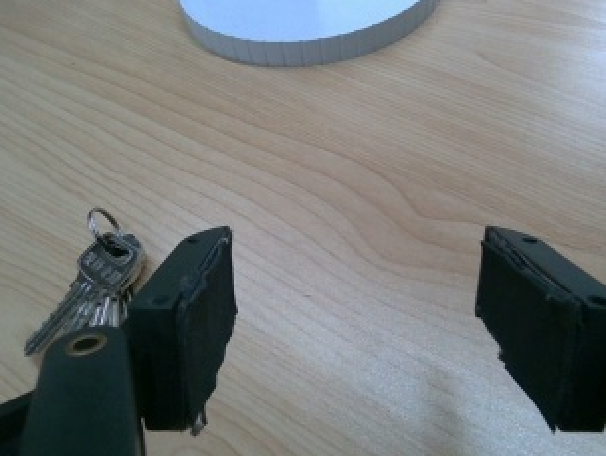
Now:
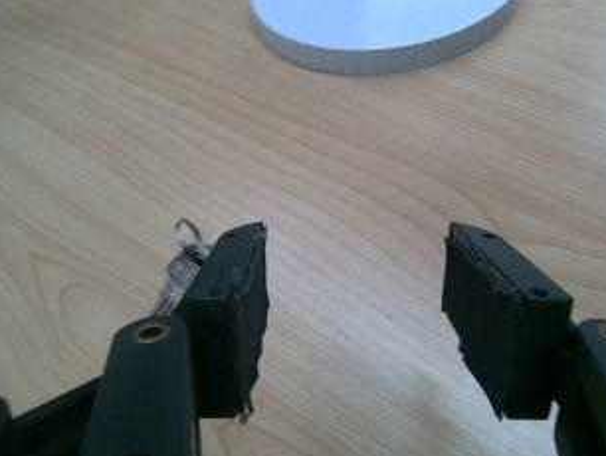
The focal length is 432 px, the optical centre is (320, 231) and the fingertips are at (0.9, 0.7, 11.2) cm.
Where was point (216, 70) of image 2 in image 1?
[143, 64]
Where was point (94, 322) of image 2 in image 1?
[1, 319]
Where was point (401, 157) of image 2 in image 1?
[323, 143]
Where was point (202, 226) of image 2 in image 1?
[121, 216]
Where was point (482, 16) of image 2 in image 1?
[404, 8]
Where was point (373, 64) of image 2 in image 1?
[299, 56]
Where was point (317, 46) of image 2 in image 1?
[243, 38]
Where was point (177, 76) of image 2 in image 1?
[102, 70]
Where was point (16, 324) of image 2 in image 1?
out of view
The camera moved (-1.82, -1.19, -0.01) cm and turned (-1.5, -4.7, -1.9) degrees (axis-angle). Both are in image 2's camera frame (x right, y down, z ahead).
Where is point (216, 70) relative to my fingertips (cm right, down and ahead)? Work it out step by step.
Same point in image 1: (143, 64)
Lens distortion: small
Corrected for the turn = (143, 64) rotated by (1.5, 4.7, 1.9) degrees = (187, 51)
Disparity in x = 187 − 216 = -29 px
Pixels from centre = 187 − 320 = -133 px
Depth = (focal length × move right − pixels from centre × move ahead) / disparity = (432 × (-1.82) − (-133) × (-0.01)) / (-29) = (-786.24 − 1.33) / (-29) = -787.57 / (-29) = 27.2 cm
Right of the camera = (x − centre x) × depth / focal length = (216 − 320) × 27.2 / 432 = -6.5 cm
Down from the camera = (y − centre y) × depth / focal length = (70 − 231) × 27.2 / 432 = -10.1 cm
From the fingertips = (right, down, depth) − fingertips = (-6.5, -10.1, 27.2) − (0.9, 0.7, 11.2) = (-7.4, -10.8, 16.0) cm
Would the fingertips close on that exact spot? no
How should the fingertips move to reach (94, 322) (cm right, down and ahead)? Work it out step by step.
Same point in image 1: (1, 319)
Lens distortion: small
Corrected for the turn = (1, 319) rotated by (1.5, 4.7, 1.9) degrees = (52, 293)
Disparity in x = 52 − 94 = -42 px
Pixels from centre = 52 − 320 = -268 px
Depth = (focal length × move right − pixels from centre × move ahead) / disparity = (432 × (-1.82) − (-268) × (-0.01)) / (-42) = (-786.24 − 2.68) / (-42) = -788.92 / (-42) = 18.8 cm
Right of the camera = (x − centre x) × depth / focal length = (94 − 320) × 18.8 / 432 = -9.8 cm
Down from the camera = (y − centre y) × depth / focal length = (322 − 231) × 18.8 / 432 = 4.0 cm
From the fingertips = (right, down, depth) − fingertips = (-9.8, 4.0, 18.8) − (0.9, 0.7, 11.2) = (-10.7, 3.3, 7.6) cm
Would the fingertips close on that exact spot? no
